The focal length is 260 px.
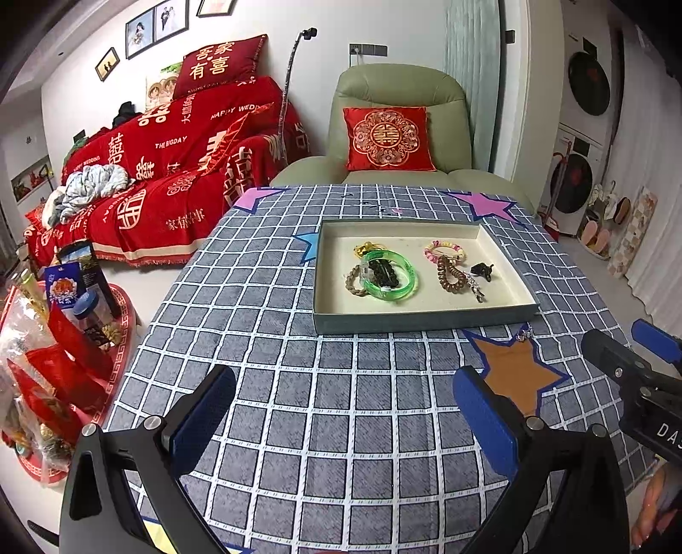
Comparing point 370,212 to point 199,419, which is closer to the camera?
point 199,419

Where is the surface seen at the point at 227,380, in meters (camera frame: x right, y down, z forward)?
(-0.049, 0.038, 0.099)

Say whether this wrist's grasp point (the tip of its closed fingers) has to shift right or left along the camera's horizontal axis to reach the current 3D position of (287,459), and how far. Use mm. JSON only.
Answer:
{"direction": "left", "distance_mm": 49}

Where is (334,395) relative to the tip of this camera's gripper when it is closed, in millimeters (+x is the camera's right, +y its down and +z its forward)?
(-9, 65, 108)

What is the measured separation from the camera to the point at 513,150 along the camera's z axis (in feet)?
3.324

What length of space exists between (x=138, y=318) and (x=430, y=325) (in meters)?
0.824

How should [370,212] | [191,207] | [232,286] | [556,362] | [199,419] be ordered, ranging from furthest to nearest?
[191,207]
[370,212]
[232,286]
[556,362]
[199,419]

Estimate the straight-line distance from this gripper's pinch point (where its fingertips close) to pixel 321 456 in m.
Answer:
0.126

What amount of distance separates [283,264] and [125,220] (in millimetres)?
1342

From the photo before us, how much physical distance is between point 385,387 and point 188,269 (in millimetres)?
360

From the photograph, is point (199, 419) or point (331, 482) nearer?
point (199, 419)

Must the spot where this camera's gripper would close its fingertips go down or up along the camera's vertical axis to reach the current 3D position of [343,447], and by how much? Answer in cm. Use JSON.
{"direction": "down", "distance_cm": 10.1}

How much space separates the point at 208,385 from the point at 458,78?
71.97 inches

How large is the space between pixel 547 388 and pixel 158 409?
434 mm

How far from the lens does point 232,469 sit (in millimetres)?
179

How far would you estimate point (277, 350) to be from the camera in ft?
0.911

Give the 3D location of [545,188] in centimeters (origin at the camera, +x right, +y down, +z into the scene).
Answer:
(127.4, -65.4, 120.3)

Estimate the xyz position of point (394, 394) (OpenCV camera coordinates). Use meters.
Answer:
(0.048, 0.100, 0.237)

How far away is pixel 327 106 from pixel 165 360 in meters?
1.836

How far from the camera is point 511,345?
0.884 feet

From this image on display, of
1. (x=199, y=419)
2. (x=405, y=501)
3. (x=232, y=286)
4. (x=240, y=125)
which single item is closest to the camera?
(x=199, y=419)

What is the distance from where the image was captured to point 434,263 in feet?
1.258

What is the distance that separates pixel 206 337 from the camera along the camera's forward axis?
28.8 cm

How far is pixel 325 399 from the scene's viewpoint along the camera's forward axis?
23.6cm

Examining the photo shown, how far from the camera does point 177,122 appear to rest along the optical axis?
1245 mm

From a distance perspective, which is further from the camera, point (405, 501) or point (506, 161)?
point (506, 161)

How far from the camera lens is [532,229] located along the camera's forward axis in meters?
0.496
